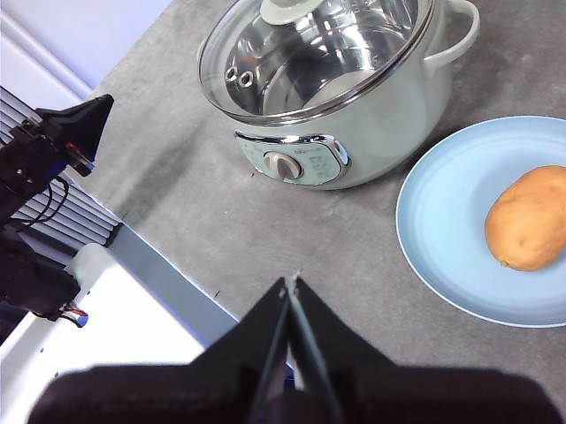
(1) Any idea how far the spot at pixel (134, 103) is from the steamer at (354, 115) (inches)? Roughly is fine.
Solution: 20 inches.
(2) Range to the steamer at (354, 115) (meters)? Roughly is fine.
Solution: 0.34 meters.
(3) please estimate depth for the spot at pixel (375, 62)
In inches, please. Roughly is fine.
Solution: 19 inches.
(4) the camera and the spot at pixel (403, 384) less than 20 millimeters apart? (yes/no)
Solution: No.
